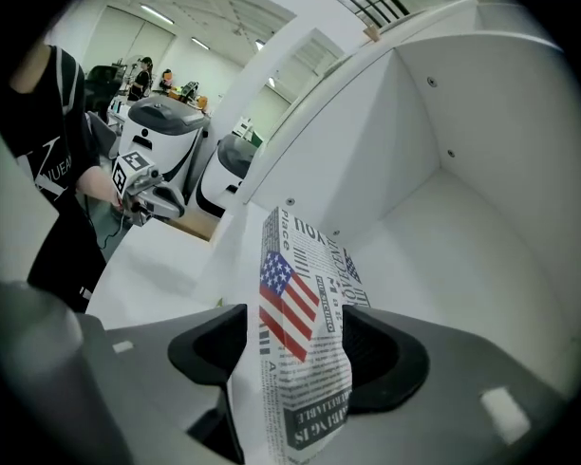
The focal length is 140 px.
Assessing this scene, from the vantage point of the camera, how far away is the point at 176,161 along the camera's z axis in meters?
0.838

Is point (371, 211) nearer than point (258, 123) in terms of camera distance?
Yes

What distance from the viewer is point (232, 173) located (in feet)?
2.794

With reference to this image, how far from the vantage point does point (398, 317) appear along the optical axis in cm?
6.7

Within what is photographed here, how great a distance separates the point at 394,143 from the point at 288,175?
171 mm

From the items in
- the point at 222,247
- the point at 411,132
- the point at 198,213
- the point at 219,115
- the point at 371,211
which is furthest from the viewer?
the point at 219,115

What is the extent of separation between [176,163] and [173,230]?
0.654m

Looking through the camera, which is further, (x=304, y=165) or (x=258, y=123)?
(x=258, y=123)

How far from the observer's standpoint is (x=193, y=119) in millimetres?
759

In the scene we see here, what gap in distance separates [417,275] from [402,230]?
0.089m

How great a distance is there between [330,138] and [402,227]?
209 mm

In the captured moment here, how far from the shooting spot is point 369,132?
0.157 metres

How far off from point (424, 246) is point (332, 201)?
18.0 centimetres

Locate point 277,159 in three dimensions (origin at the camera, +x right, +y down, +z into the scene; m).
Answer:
(-0.018, -0.099, 0.182)

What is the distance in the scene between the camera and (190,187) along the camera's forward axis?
123.9 cm

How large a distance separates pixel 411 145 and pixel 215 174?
101.3 centimetres

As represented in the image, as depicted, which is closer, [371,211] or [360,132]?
[360,132]

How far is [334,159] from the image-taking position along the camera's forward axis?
0.185 metres

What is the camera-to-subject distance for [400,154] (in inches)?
6.98

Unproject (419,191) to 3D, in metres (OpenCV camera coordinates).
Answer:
(0.255, -0.082, 0.220)

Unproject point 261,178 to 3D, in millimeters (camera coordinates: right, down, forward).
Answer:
(-42, -78, 199)

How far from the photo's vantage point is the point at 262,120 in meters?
4.964

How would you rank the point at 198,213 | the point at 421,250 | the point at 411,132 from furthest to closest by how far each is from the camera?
the point at 198,213, the point at 421,250, the point at 411,132
